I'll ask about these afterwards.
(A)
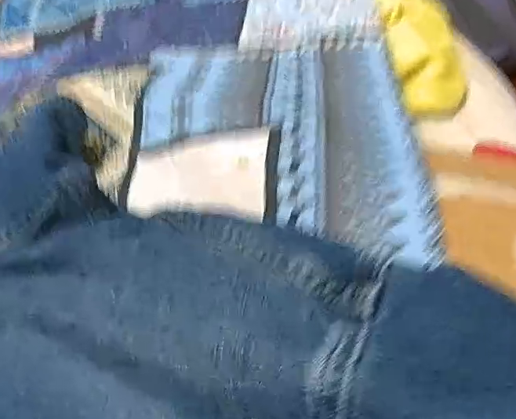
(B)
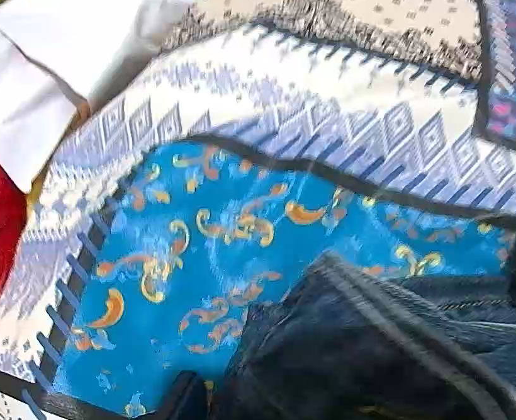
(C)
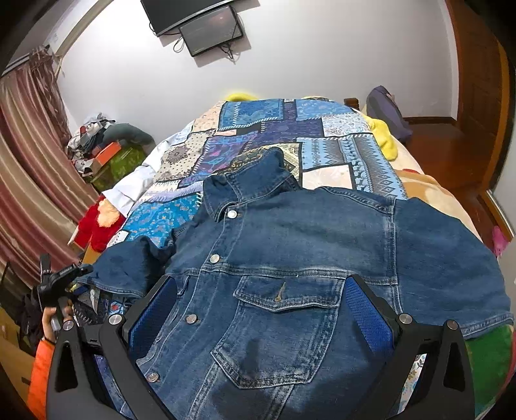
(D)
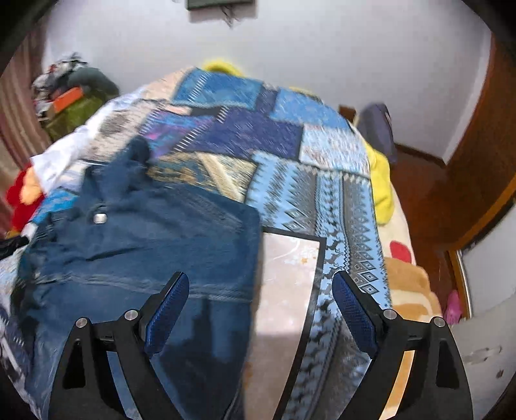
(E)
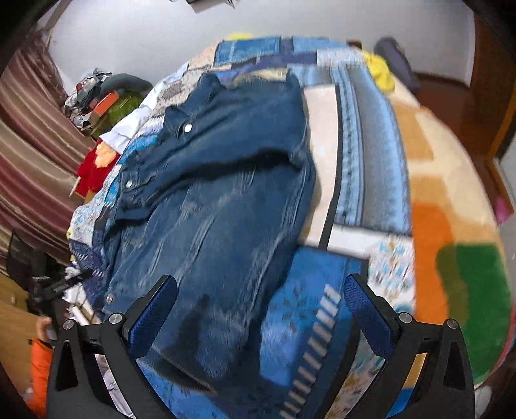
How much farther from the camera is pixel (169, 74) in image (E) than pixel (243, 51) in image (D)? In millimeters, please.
319 millimeters.
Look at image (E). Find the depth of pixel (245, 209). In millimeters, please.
212 millimeters.
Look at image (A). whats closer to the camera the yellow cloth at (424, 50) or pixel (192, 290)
Pixel (192, 290).
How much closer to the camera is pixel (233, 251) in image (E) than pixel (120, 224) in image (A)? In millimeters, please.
87 millimeters.
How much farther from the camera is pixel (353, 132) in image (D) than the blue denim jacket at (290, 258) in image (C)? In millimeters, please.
126 millimeters.
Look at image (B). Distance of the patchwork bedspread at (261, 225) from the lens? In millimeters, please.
151 millimeters.
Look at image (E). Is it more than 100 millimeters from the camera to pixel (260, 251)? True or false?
True.
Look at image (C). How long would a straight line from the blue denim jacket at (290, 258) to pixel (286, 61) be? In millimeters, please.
1452 millimeters.
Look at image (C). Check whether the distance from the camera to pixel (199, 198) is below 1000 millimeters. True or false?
True.
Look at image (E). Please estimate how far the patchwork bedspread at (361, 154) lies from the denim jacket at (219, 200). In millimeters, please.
184 millimeters.
